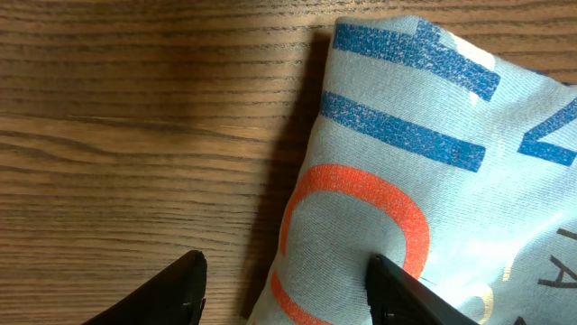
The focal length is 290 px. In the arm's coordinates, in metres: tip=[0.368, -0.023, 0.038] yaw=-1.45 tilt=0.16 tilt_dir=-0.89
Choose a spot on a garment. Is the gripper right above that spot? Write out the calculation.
Garment: pixel (437, 185)
Spot straight below the gripper: (283, 249)
Offset right in the picture ≈ 0.053 m
Offset up in the picture ≈ 0.023 m
Picture right, in the arm's axes = (cos(yaw), sin(yaw)) = (cos(-1.45), sin(-1.45)) = (0.121, -0.993)
Picture up, in the arm's axes = (-sin(yaw), cos(yaw)) = (0.993, 0.121)
Move = offset right · picture right + offset up · picture up = 0.053 · (0.121, -0.993) + 0.023 · (0.993, 0.121) = (0.029, -0.050) m
New position = tip + move = (0.368, -0.023) + (0.029, -0.050) = (0.397, -0.073) m
Distance to move = √(0.029² + (-0.050)²) = 0.058 m
Lined up (within 0.02 m)? 0.058 ≥ 0.02, so no
